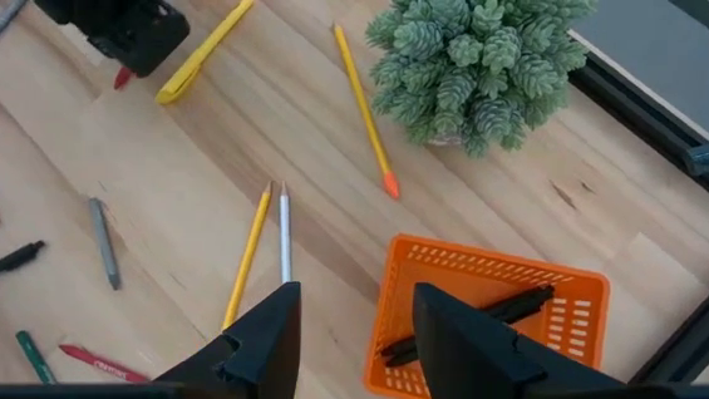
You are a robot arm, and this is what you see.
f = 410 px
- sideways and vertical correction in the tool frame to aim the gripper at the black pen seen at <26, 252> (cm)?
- 28.3 centimetres left and 9.6 centimetres down
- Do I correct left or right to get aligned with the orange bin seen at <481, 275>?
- Right
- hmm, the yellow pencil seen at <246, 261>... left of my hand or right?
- Left
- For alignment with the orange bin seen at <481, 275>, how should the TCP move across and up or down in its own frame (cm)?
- 12.0 centimetres right and 9.9 centimetres down
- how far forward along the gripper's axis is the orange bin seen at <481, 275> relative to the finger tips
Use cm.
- 20.5 centimetres
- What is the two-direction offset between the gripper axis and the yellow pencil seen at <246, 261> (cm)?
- 7.8 centimetres left and 9.6 centimetres down
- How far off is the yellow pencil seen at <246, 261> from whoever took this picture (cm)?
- 35.6 centimetres
